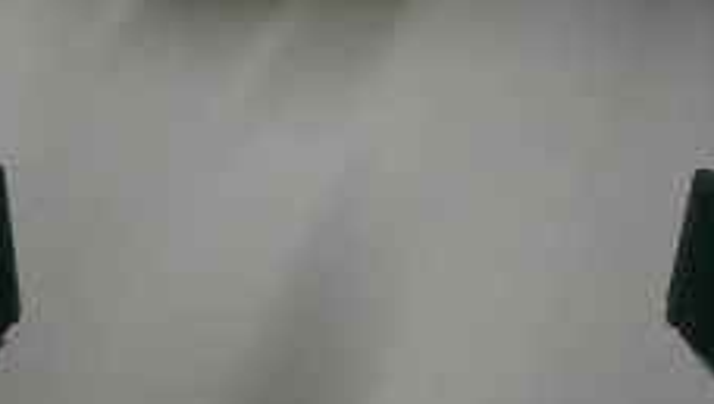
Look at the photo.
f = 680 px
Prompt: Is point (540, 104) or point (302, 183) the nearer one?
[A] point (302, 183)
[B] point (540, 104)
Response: [A]

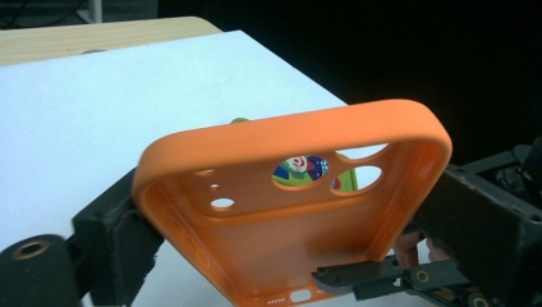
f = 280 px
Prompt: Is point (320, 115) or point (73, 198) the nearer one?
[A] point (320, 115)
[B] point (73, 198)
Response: [A]

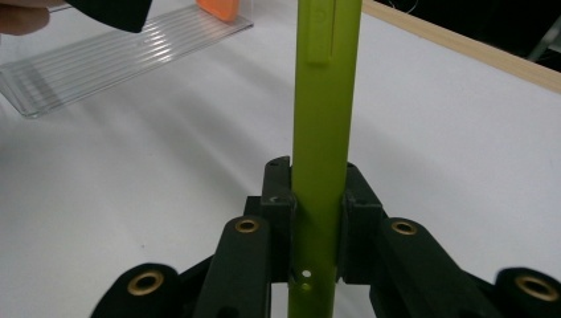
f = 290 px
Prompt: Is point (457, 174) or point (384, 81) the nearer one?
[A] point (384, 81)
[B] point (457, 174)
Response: [B]

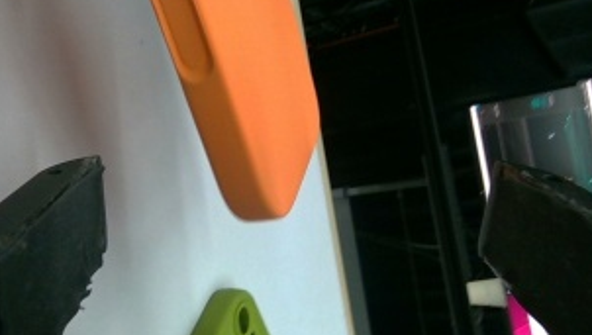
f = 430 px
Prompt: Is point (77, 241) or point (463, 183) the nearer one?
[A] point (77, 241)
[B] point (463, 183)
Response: [A]

